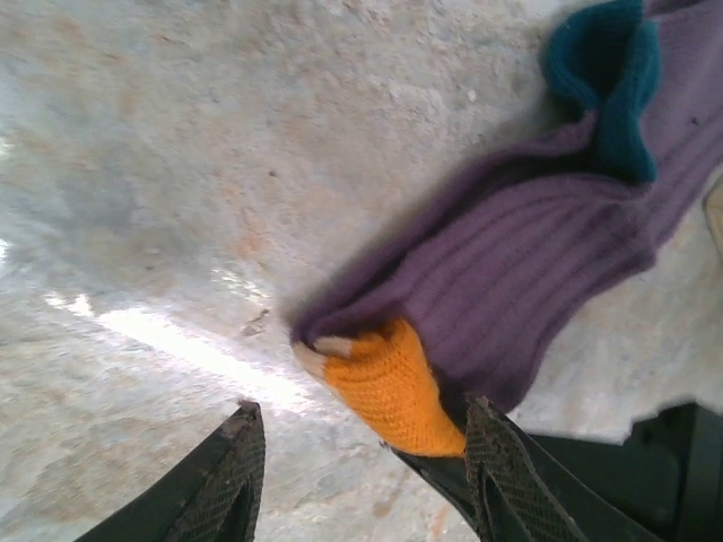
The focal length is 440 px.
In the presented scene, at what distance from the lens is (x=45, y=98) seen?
89mm

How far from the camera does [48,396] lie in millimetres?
113

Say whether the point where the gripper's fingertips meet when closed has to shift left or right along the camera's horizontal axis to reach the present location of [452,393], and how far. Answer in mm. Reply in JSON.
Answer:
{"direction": "right", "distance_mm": 32}

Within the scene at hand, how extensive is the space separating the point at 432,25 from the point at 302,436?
0.135m

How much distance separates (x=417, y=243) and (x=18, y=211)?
10.3 cm

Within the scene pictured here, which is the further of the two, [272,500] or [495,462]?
[272,500]

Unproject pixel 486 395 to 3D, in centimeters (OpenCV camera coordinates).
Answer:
(4.9, 4.8, 17.2)

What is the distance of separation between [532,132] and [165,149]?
112 mm

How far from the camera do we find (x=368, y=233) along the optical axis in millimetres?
134

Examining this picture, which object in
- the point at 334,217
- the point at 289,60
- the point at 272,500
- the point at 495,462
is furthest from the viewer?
the point at 272,500

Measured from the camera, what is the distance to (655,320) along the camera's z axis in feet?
0.745

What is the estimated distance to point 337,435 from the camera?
0.163 m

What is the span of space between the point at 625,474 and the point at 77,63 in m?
0.171

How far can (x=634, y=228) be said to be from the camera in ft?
0.539

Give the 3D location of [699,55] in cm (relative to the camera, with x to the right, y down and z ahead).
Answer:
(11.7, -7.5, 15.1)

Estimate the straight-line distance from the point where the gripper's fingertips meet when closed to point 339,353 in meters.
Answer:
0.034

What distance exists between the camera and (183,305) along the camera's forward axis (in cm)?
11.9

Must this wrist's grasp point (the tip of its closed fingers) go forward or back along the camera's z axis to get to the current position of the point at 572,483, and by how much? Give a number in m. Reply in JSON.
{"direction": "back", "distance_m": 0.035}

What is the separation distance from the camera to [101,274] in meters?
0.107

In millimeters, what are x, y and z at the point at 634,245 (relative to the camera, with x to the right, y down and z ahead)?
(105, -11, 168)

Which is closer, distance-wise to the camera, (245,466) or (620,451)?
(245,466)

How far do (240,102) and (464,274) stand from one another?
0.087 metres

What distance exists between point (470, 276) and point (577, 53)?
75 mm

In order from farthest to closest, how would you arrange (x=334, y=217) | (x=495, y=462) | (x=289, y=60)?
(x=334, y=217) > (x=289, y=60) > (x=495, y=462)

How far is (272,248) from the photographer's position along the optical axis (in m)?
0.123

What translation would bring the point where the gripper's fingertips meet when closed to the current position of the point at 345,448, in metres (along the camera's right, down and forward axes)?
(-0.007, 0.034, 0.072)

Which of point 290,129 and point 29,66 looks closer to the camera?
point 29,66
